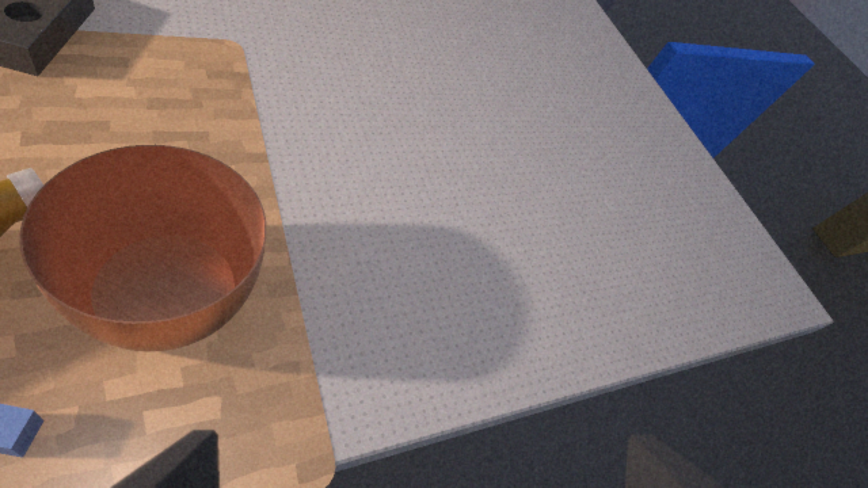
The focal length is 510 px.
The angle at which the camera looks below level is 51°.
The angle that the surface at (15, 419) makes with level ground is 0°.
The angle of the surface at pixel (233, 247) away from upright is 24°.
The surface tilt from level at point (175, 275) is 0°.
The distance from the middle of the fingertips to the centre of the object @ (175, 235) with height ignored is 0.189 metres.
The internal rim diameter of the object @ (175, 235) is 0.119 metres.
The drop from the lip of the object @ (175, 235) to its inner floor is 0.074 metres.
